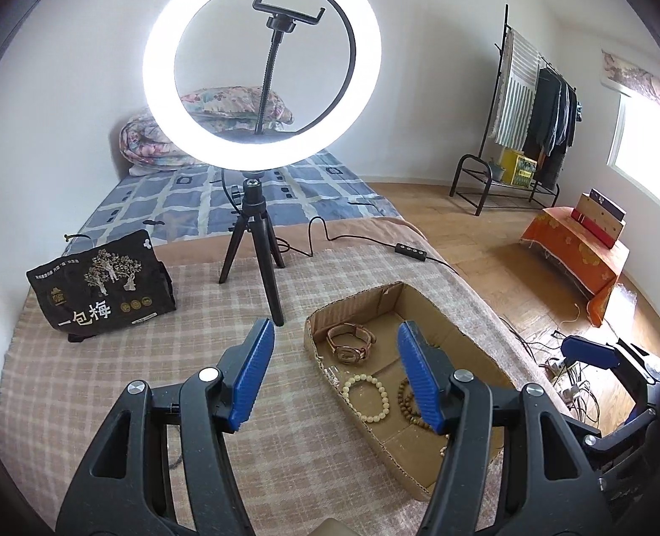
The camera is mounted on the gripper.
estimated depth of pixel (390, 322) (centimeters):
38
pixel (478, 328) observed depth (centimeters):
39
sensor-to-pixel (416, 110) distance (centimeters):
154
pixel (405, 119) range from camera (centimeters):
157
distance camera to pixel (436, 248) (centimeters):
121
